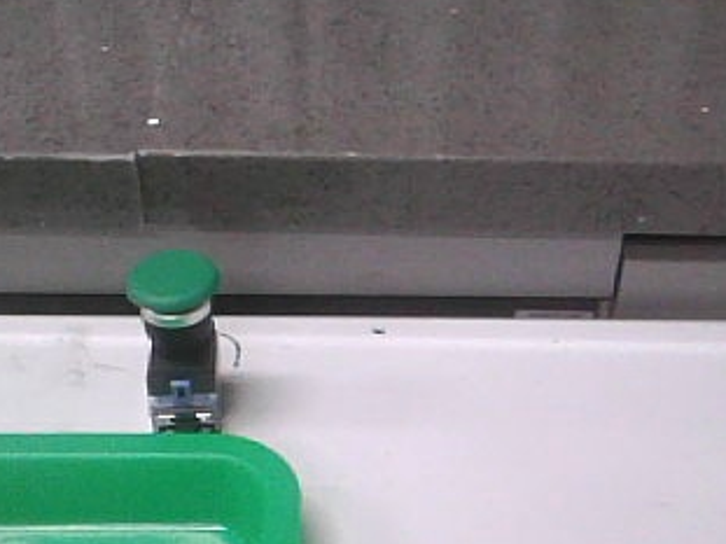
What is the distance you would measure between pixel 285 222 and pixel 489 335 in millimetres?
114

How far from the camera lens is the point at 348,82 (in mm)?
570

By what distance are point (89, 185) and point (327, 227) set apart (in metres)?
0.11

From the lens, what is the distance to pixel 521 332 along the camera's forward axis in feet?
1.84

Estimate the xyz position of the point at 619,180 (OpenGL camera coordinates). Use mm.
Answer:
(115, 41, -517)

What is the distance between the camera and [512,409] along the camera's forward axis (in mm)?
515

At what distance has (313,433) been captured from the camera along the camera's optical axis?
503 millimetres

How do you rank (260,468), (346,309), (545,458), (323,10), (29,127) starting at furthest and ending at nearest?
(323,10) > (346,309) > (29,127) > (545,458) > (260,468)

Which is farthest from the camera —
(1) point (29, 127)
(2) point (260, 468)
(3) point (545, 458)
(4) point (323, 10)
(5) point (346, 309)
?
(4) point (323, 10)

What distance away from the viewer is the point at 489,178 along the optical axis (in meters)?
0.52

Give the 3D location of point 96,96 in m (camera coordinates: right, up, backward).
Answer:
(-0.128, 0.084, -0.555)

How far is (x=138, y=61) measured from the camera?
58.6 centimetres

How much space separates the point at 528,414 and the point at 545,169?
4.32 inches

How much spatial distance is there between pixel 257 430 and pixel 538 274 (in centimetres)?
16.2

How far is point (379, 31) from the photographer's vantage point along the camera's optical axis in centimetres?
61.9

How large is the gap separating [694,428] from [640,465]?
3.6cm

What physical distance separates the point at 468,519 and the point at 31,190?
24.3 centimetres

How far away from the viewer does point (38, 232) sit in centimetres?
53.6

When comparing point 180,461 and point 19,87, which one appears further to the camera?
point 19,87

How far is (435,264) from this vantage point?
0.56m

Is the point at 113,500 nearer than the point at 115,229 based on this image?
Yes

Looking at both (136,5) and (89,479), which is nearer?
(89,479)

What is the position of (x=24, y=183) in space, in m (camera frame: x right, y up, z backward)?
(-0.153, 0.040, -0.518)
